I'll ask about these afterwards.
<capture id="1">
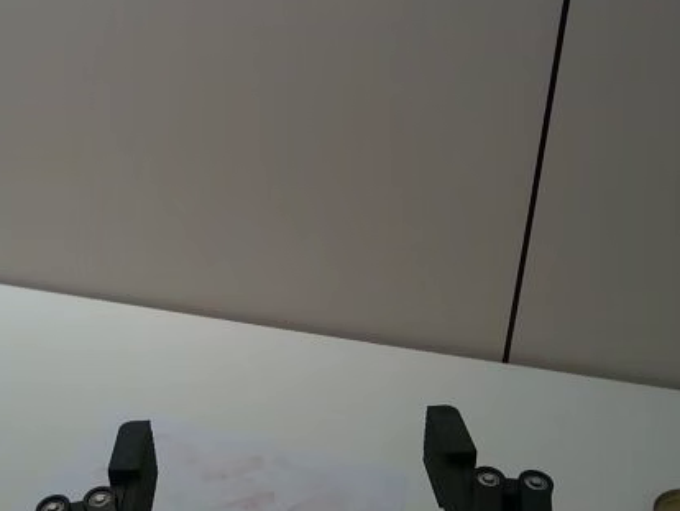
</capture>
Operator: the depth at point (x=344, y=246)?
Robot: about 0.536 metres
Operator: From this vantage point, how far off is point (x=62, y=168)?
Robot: about 0.555 metres
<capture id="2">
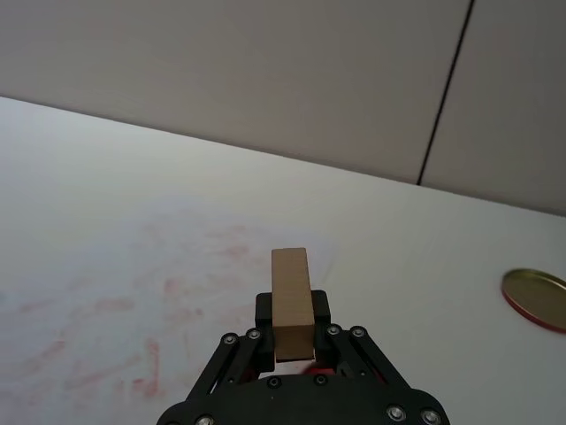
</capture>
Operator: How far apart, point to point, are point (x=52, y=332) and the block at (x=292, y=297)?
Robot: about 0.186 metres
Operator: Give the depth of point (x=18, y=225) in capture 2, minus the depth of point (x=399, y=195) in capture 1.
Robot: -0.180 metres
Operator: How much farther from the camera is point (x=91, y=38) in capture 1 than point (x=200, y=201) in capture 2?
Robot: 0.122 metres
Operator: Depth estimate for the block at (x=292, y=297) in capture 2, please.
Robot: about 0.162 metres
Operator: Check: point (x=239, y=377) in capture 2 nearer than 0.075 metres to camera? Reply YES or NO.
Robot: NO
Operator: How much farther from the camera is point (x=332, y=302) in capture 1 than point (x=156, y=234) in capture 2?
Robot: 0.222 metres
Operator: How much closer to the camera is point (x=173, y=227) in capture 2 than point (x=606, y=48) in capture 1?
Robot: 0.106 metres
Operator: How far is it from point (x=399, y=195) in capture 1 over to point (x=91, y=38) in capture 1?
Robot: about 0.278 metres
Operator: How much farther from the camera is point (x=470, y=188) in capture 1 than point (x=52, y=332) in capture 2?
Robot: 0.261 metres
